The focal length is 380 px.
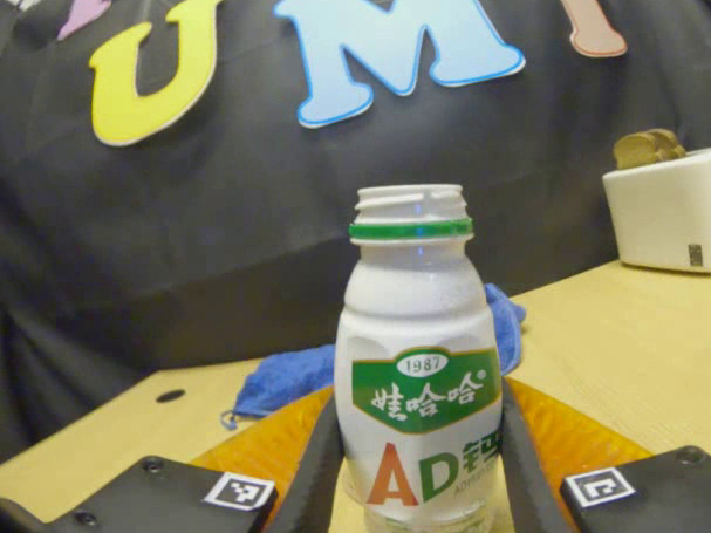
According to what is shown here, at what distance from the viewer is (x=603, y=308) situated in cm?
39.5

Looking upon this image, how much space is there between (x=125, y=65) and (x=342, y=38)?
475mm

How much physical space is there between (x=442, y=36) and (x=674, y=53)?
516mm

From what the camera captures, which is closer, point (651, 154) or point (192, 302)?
point (651, 154)

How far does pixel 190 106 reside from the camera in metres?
0.568

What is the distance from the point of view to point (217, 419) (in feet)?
1.381

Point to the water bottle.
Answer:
(421, 381)

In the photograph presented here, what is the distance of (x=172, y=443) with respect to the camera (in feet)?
1.209

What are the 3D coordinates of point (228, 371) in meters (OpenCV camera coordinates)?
(-0.221, 0.209, 0.601)

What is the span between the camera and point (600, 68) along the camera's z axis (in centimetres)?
47.5

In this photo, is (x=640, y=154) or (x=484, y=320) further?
(x=640, y=154)

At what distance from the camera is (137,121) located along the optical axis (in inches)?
22.89

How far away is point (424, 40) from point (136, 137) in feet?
1.835

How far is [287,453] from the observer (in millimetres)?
101

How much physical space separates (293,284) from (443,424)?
20.22 inches

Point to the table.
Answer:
[670,357]

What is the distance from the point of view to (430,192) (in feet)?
0.352

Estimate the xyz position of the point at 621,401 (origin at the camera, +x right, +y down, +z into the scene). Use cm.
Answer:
(19.4, 12.6, 21.7)

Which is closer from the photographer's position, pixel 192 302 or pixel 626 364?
pixel 626 364
